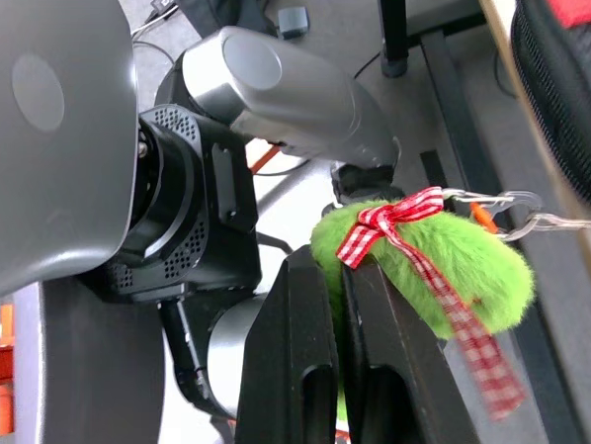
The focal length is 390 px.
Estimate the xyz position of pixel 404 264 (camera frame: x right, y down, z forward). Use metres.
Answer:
(0.024, 0.010, 0.088)

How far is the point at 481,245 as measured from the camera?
0.09 m

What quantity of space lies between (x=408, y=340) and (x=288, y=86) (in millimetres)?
295

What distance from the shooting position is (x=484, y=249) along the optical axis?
87 mm

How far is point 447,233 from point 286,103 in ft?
0.88

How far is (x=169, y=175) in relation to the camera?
0.642 ft

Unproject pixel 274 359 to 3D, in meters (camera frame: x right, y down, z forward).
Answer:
(-0.003, 0.023, 0.064)

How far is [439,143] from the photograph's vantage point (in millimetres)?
933

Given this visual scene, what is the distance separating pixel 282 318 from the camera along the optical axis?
70 millimetres

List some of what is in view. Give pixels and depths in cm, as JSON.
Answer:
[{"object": "green plush charm", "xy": [420, 262], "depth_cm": 8.5}]

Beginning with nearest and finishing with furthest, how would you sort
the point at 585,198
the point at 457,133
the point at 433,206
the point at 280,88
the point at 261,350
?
the point at 261,350 → the point at 433,206 → the point at 585,198 → the point at 280,88 → the point at 457,133

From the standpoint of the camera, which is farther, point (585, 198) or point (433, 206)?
point (585, 198)

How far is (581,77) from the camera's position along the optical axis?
15.5cm

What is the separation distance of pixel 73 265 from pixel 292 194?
95.8cm

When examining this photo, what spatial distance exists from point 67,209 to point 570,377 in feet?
3.02

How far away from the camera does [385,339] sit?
6.5cm

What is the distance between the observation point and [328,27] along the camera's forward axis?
1.11 meters

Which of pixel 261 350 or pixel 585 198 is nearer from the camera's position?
pixel 261 350
